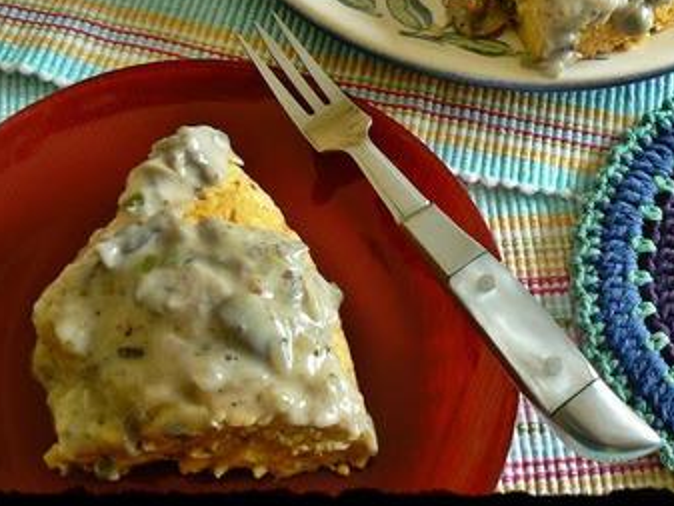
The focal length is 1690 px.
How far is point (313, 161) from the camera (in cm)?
59.2
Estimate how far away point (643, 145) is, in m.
0.643
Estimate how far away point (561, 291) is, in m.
0.605
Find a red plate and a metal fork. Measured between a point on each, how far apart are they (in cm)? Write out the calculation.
Red plate: pixel (319, 201), depth ≈ 58.4 cm
Metal fork: pixel (467, 271), depth ≈ 55.0 cm
Difference in the image plane ≈ 5.4 cm
Depth difference = 58.4 − 55.0 = 3.4 cm
Distance = √(difference in the image plane² + depth difference²) = √(5.4² + 3.4²) = 6.4 cm
